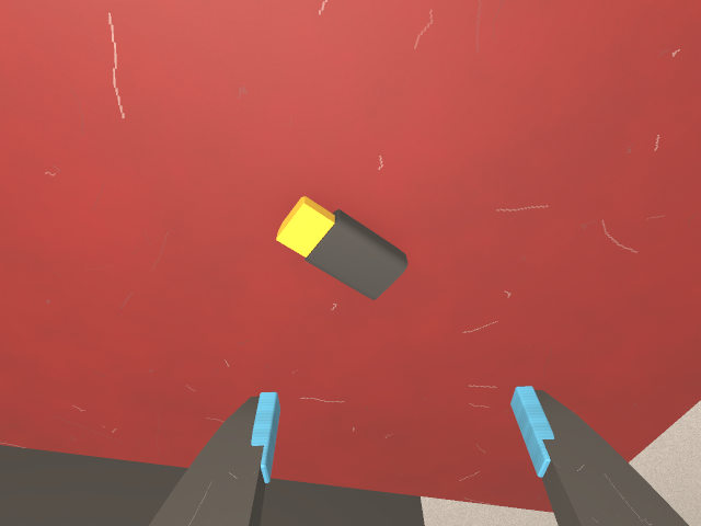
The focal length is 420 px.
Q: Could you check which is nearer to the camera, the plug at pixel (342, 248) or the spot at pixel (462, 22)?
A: spot at pixel (462, 22)
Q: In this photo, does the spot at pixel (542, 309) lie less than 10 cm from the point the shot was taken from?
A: No
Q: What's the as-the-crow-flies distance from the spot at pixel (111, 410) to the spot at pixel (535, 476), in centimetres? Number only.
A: 29.5
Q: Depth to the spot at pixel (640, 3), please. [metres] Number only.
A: 0.140
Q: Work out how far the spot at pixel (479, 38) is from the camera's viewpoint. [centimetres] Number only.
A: 14.5
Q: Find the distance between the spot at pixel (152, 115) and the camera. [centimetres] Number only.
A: 15.8
